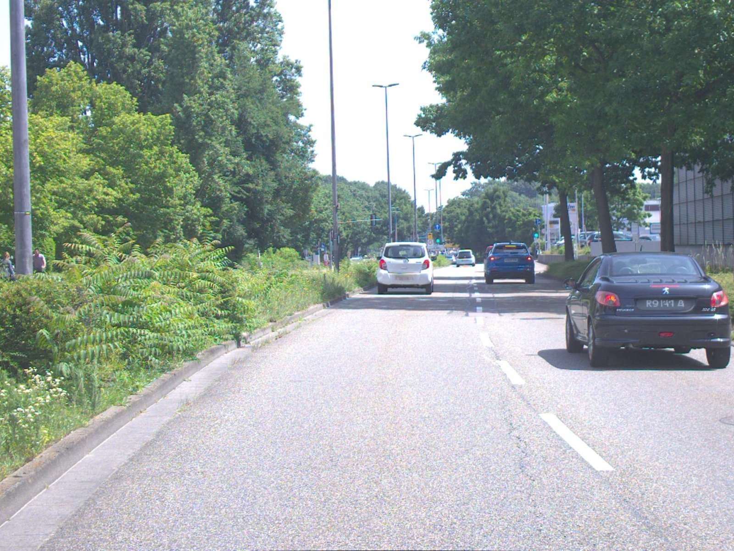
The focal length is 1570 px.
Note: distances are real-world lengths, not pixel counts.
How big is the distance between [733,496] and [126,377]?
6.37 m

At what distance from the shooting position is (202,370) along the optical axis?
57.4 ft

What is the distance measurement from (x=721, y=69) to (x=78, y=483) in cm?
2805

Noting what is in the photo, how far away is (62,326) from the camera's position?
13108 mm

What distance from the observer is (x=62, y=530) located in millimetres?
8472

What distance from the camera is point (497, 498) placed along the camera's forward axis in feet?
31.3

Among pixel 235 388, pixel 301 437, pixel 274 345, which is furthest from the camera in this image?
pixel 274 345

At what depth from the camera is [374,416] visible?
14.2m

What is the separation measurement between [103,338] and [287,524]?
17.9 ft

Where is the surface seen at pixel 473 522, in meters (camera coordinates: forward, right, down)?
(8.66, 0.58, 1.35)

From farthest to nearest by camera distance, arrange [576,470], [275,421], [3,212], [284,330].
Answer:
[3,212], [284,330], [275,421], [576,470]

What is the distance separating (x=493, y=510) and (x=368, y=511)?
73cm

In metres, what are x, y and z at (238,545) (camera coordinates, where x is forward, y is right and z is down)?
(7.99, -0.65, 1.36)

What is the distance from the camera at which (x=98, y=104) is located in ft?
258

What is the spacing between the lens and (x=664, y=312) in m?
17.3

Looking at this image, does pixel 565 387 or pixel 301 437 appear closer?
pixel 301 437

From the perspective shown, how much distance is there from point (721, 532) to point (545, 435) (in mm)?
4231

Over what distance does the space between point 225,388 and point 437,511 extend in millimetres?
7888

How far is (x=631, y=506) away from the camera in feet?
30.3

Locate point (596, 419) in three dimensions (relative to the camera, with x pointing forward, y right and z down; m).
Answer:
(13.62, 1.99, 1.24)

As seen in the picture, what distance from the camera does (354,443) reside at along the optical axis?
12035 mm

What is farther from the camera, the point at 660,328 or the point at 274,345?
the point at 274,345

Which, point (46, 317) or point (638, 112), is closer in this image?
point (46, 317)
